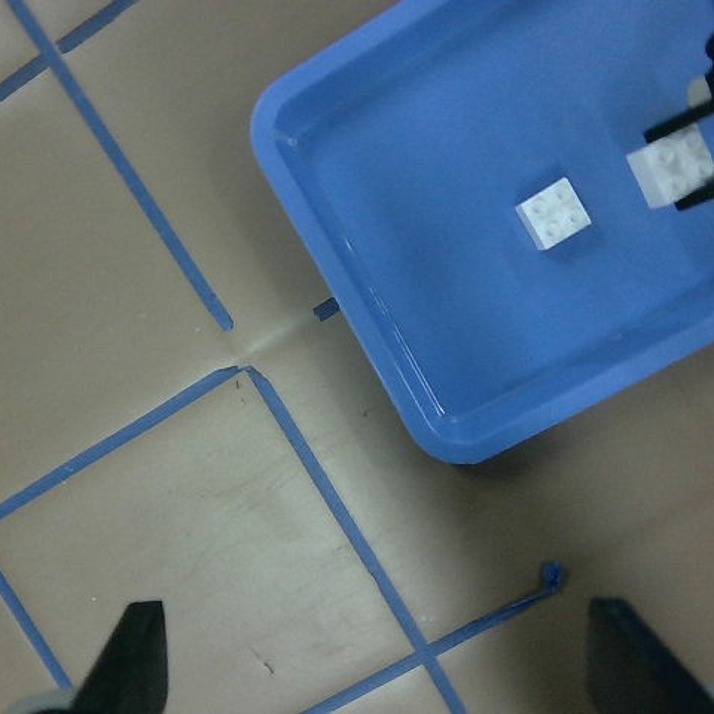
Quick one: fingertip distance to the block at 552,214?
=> approx 348 mm
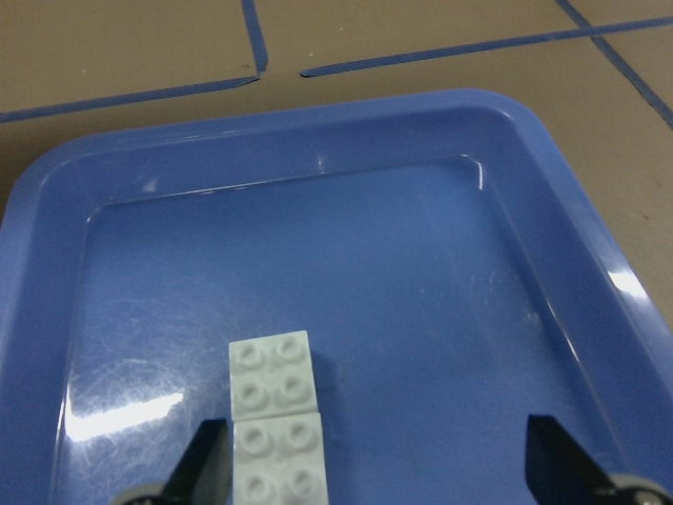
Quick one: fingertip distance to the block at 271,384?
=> approx 48 mm
